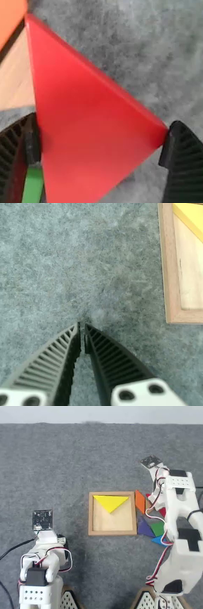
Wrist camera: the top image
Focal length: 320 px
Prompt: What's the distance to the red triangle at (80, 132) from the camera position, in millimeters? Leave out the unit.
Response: 120

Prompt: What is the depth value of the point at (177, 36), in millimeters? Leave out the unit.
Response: 130

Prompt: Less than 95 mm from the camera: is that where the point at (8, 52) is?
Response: no

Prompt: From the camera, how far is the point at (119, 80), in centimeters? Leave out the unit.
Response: 13.6

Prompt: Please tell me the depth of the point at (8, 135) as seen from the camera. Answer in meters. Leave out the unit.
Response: 0.109

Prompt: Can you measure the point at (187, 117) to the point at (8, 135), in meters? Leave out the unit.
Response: 0.080

